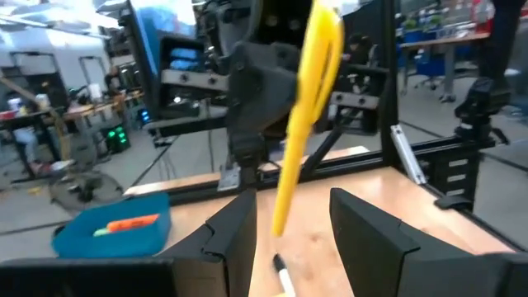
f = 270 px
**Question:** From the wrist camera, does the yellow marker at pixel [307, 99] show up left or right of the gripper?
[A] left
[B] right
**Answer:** B

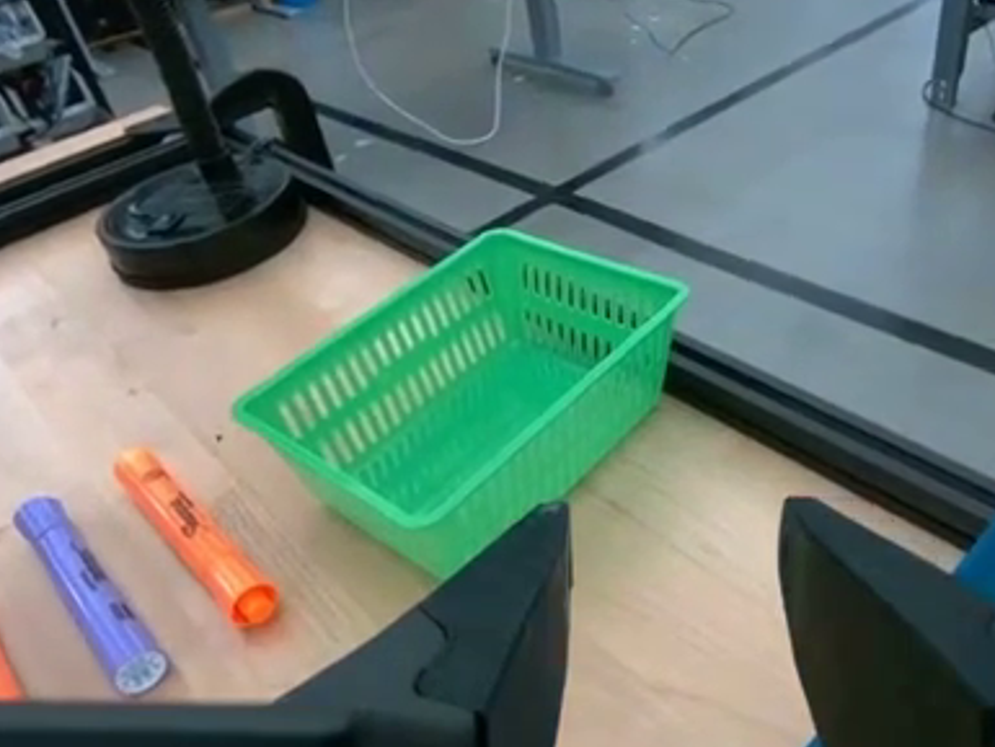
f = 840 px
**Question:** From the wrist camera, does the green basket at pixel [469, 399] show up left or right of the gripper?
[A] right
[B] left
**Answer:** B

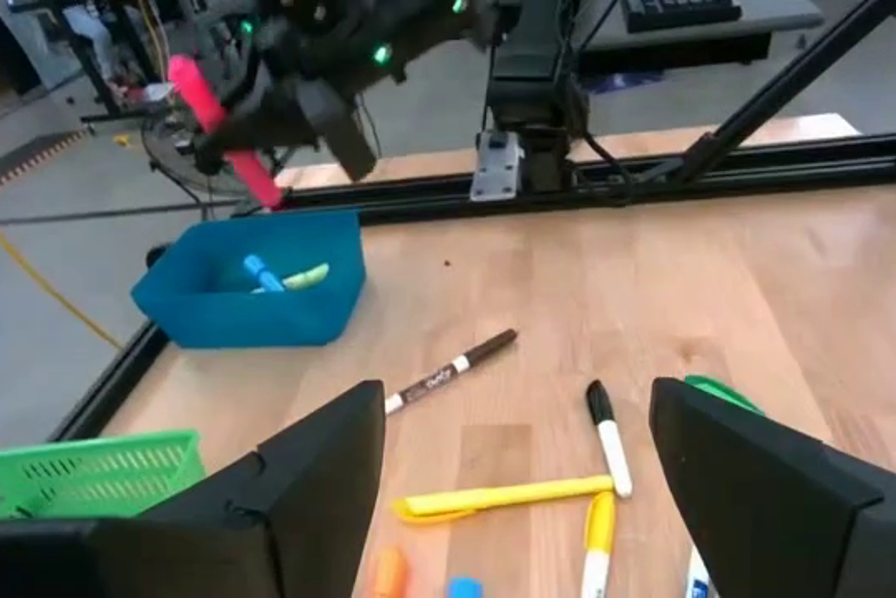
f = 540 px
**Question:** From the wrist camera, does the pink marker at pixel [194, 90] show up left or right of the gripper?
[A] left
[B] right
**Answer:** A

